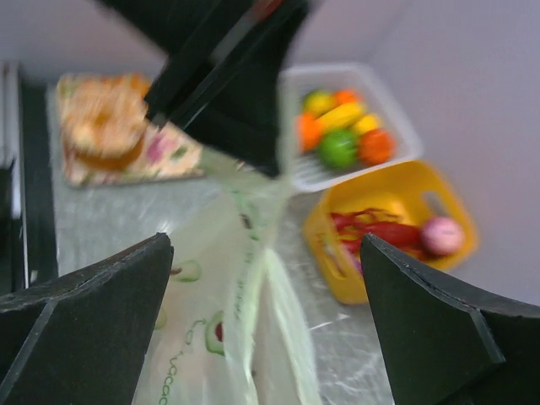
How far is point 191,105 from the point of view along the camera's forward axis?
17.2cm

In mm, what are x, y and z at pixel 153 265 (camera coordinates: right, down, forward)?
(-47, 25, 128)

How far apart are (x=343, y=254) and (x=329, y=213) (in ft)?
0.47

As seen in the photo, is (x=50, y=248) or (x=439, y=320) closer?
(x=439, y=320)

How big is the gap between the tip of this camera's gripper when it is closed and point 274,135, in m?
0.08

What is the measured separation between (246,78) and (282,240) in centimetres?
45.3

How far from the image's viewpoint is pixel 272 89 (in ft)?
0.59

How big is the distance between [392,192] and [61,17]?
2.267ft

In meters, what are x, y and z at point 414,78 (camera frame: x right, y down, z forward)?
(0.299, -0.264, 0.712)

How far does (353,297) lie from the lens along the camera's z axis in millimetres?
541

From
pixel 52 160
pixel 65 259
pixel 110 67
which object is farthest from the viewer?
pixel 110 67

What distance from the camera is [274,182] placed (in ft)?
0.77

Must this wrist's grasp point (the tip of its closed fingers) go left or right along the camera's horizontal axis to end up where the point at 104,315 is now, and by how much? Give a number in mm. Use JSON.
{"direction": "left", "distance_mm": 43}

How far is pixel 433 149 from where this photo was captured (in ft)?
2.30

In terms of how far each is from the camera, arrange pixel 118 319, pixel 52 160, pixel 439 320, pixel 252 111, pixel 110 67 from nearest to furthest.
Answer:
1. pixel 439 320
2. pixel 118 319
3. pixel 252 111
4. pixel 52 160
5. pixel 110 67

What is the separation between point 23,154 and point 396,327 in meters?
0.60

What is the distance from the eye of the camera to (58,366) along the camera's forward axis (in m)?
0.07

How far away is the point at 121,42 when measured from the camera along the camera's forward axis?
0.58m

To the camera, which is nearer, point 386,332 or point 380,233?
point 386,332

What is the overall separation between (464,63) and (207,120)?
61.1 centimetres

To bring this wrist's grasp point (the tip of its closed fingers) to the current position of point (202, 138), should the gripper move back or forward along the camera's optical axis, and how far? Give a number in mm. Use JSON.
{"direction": "forward", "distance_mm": 47}

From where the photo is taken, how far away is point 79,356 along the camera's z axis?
0.08 meters

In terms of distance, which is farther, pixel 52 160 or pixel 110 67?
pixel 110 67

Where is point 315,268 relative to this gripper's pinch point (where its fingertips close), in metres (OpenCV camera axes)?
(0.078, 0.106, 0.458)

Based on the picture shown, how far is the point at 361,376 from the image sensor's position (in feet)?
1.80

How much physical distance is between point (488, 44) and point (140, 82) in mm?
616

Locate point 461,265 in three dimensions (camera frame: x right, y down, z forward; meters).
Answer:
(0.389, 0.136, 0.692)
